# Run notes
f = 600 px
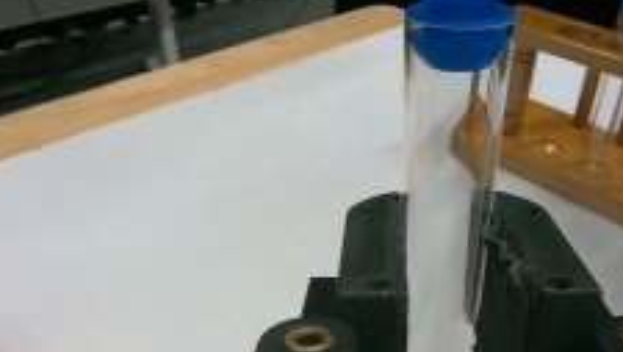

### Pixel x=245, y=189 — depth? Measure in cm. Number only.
34

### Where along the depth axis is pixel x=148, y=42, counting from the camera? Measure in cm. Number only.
215

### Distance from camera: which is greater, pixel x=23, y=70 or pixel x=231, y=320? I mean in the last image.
pixel x=23, y=70

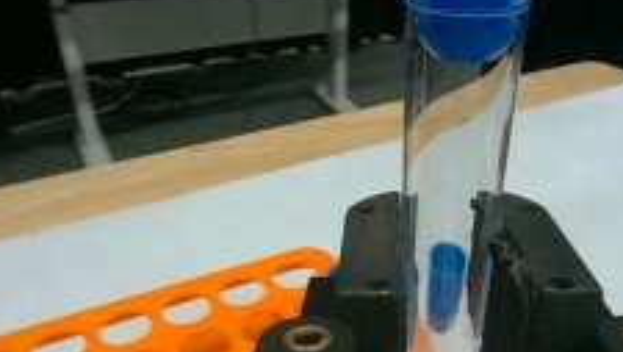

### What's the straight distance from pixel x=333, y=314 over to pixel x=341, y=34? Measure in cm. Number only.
181

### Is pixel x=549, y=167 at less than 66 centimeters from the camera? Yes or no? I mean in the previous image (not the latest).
Yes.

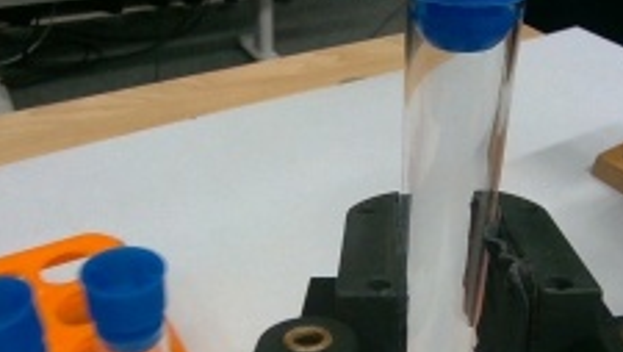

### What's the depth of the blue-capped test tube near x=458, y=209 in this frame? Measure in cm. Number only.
7

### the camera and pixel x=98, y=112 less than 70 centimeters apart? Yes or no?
Yes.

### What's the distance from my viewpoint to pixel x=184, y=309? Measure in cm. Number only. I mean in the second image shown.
24

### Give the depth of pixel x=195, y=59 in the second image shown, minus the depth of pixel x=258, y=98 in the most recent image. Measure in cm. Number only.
177

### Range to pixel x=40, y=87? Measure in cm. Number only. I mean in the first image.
188

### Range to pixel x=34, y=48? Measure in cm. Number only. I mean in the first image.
211

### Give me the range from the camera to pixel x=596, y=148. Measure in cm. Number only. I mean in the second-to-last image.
45

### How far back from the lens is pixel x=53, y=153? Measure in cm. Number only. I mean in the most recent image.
41

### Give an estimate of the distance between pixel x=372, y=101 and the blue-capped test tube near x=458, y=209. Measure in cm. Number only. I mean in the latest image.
37

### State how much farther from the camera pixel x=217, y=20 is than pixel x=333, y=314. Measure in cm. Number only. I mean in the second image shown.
168

